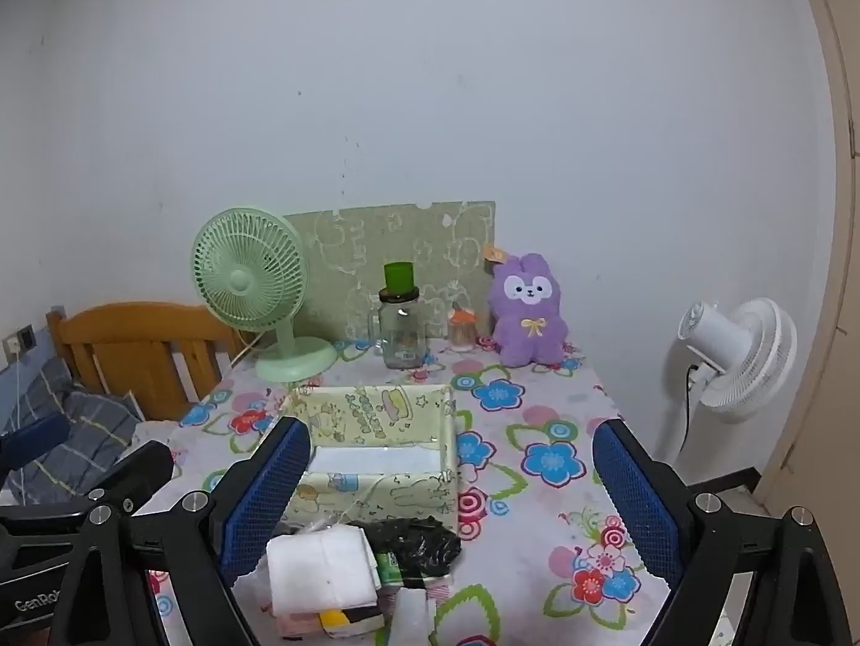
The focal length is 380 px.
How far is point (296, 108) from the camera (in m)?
0.637
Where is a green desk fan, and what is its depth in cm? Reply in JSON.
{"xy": [246, 256], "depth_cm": 51.9}
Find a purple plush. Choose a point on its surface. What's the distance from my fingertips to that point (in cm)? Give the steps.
Where the fingertips would meet: at (453, 422), depth ≈ 12.9 cm
Purple plush: at (522, 298), depth ≈ 67.1 cm
Ahead = object depth - fingertip depth = 67.1 - 12.9 = 54.2 cm
Right of the fingertips ≈ 12.9 cm
Down from the fingertips ≈ -7.3 cm
Distance = sqrt(ahead^2 + right^2 + down^2) = sqrt(54.2^2 + 12.9^2 + (-7.3)^2) = 56.2 cm
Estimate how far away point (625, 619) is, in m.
0.218
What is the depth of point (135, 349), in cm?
78.9
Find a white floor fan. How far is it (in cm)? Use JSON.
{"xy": [748, 350], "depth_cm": 59.9}
